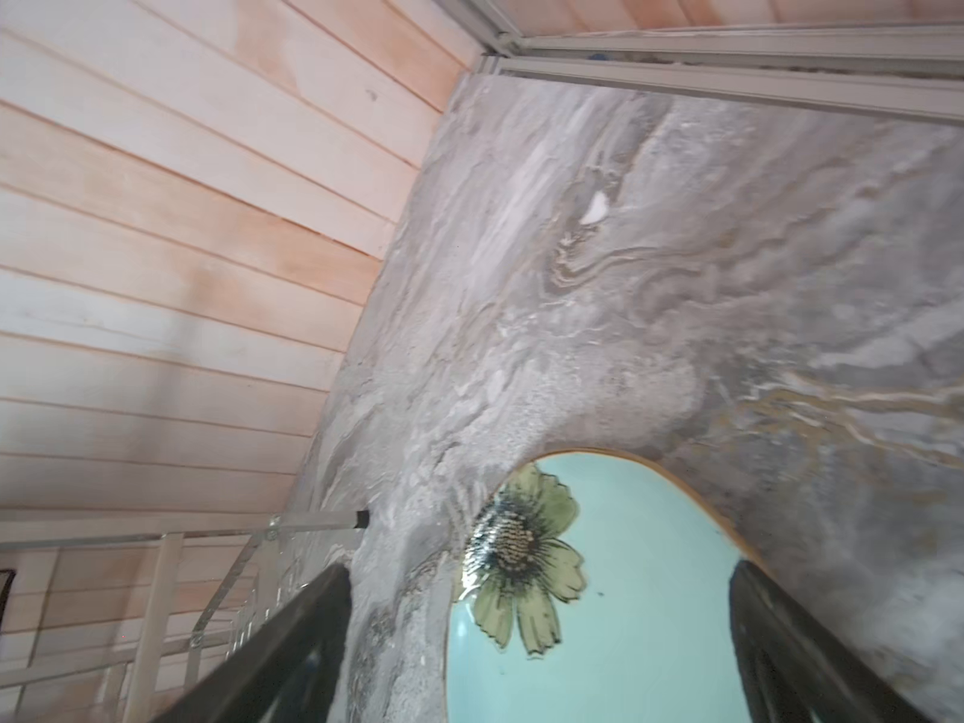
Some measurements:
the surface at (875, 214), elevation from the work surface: 0 centimeters
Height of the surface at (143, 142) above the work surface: 23 centimeters
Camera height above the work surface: 18 centimeters
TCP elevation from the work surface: 10 centimeters
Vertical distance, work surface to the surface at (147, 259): 21 centimeters
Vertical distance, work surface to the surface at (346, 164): 7 centimeters
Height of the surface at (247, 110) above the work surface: 17 centimeters
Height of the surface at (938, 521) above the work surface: 0 centimeters
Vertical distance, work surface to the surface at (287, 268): 9 centimeters
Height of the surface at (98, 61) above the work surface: 27 centimeters
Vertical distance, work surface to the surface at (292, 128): 13 centimeters
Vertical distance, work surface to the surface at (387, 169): 3 centimeters
